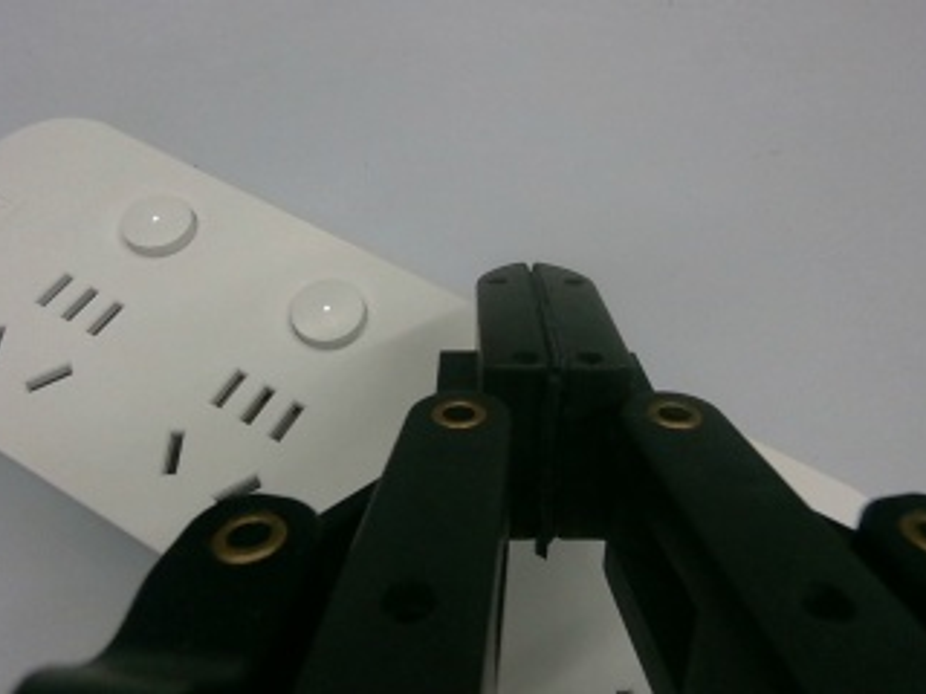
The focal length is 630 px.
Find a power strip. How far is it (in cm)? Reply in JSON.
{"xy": [175, 345], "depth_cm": 11.7}
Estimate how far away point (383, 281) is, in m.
0.127
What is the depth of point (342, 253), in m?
0.130
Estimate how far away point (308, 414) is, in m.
0.113
